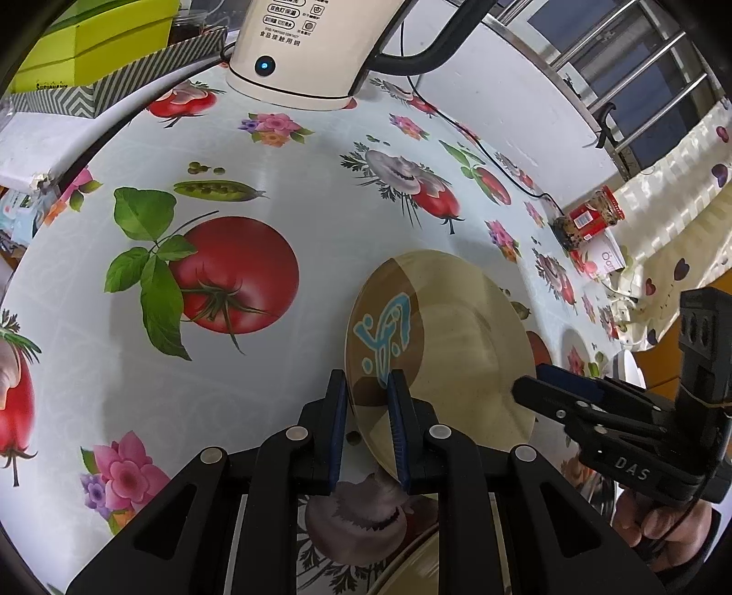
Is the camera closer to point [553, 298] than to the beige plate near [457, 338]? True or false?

false

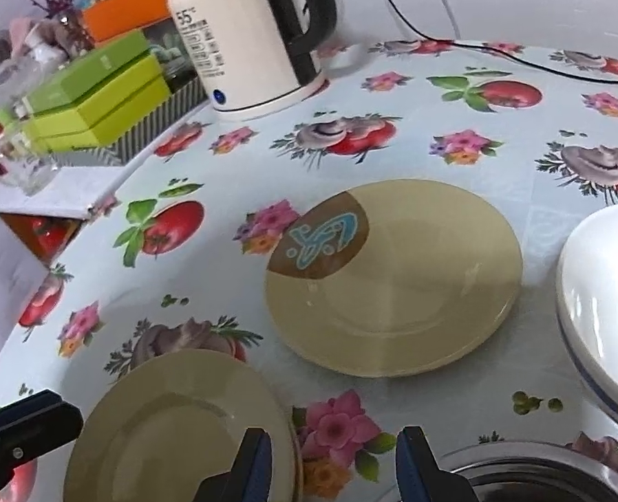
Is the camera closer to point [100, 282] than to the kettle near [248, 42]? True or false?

true

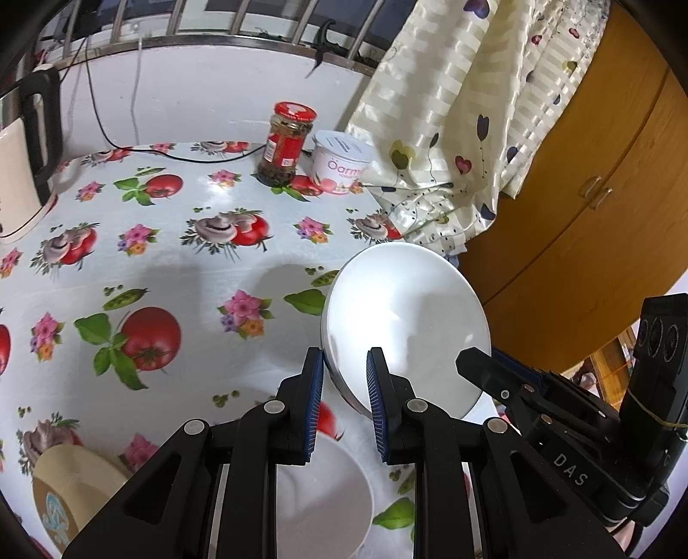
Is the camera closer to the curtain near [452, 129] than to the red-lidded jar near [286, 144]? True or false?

false

